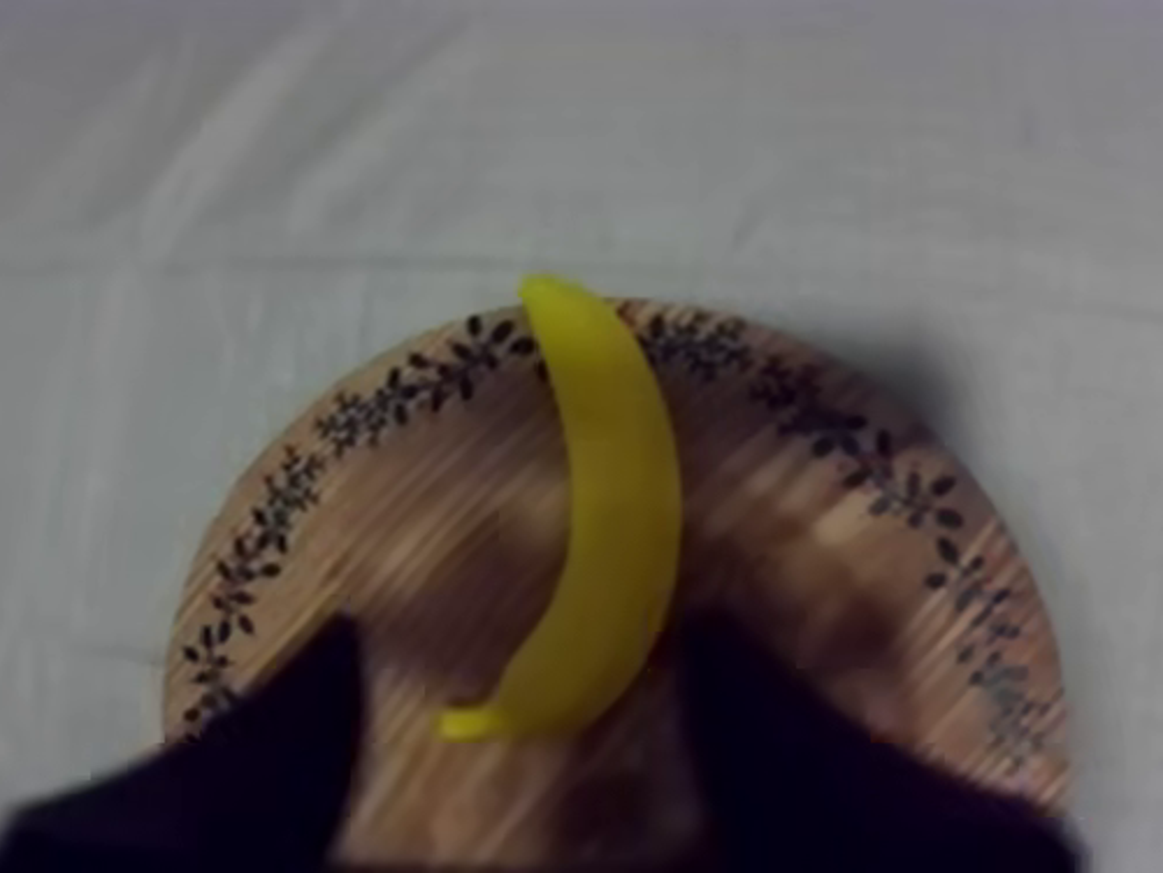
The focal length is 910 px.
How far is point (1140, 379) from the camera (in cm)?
25.6
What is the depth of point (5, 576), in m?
0.328
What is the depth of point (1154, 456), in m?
0.251
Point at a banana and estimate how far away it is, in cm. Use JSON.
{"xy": [576, 662], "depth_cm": 24.9}
